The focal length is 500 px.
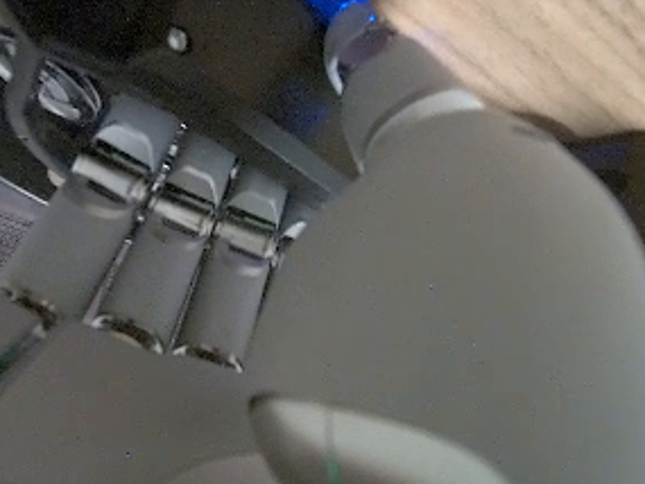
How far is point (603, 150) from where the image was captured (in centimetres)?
15.8

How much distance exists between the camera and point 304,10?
0.388 feet

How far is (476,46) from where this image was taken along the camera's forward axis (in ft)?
0.456

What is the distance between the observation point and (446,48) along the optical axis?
0.142 meters

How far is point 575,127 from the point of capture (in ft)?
0.527

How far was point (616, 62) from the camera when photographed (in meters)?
0.134

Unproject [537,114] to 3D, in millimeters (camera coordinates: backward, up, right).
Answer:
(-159, 35, 62)

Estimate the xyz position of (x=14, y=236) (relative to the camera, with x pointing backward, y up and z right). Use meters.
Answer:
(-0.453, 0.005, -0.302)

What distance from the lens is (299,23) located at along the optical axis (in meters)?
0.116

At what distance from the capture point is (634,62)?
0.133 m

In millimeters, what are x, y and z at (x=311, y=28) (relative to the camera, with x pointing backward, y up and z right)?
(-119, 47, -3)

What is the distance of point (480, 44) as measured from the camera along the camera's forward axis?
138 millimetres
